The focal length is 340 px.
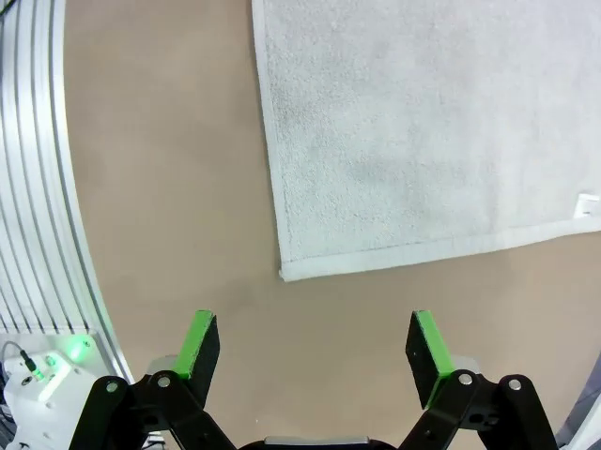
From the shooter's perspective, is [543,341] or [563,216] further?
[543,341]

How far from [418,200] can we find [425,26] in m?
0.125

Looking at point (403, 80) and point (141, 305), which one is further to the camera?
point (141, 305)

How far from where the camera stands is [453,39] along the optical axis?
19.8 cm

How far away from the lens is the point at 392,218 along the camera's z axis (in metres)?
0.235

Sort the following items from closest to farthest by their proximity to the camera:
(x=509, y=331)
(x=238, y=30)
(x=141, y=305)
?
(x=238, y=30) → (x=141, y=305) → (x=509, y=331)

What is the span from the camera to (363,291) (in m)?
0.251

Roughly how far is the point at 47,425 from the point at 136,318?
261 mm

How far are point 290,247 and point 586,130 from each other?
29.6 centimetres

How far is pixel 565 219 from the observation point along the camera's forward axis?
0.835 ft

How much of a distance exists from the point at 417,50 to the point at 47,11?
41.5cm

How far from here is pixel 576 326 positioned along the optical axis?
0.308 m

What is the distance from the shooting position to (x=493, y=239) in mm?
250

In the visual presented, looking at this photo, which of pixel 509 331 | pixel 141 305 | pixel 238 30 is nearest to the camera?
pixel 238 30

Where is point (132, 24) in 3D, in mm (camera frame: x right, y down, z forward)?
(-111, -137, 174)

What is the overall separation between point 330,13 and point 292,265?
0.571 feet

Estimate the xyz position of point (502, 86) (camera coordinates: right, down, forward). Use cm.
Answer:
(15.3, -11.2, 21.1)

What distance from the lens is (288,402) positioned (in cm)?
28.1

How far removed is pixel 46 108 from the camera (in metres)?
0.298

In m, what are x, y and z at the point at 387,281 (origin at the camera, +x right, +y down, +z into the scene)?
(0.065, 0.037, 0.251)

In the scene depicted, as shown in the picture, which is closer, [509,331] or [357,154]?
[357,154]

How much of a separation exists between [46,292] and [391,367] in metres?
0.438

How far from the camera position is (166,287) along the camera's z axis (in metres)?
0.234
